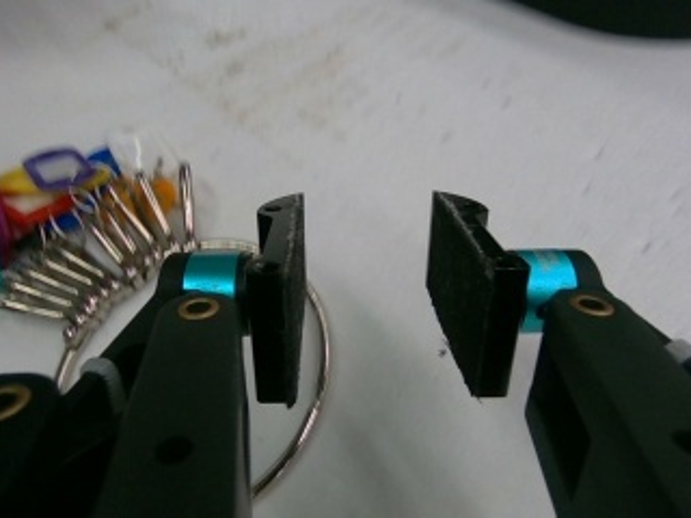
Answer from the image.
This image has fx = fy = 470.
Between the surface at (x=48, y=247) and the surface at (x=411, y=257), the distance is 12.5 cm.
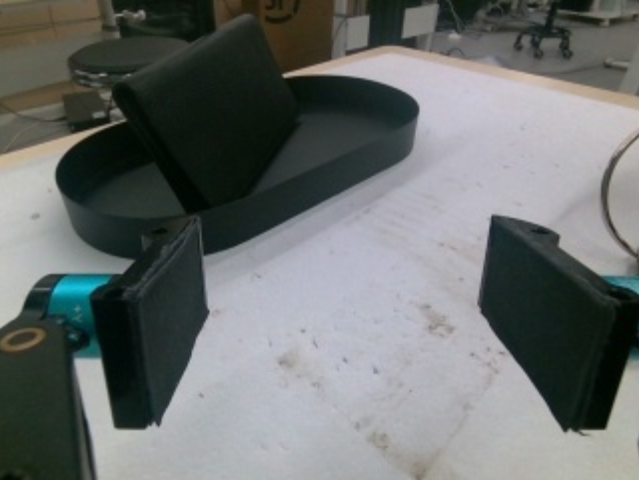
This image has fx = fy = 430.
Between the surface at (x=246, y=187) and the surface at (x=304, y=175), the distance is 5.0 cm.
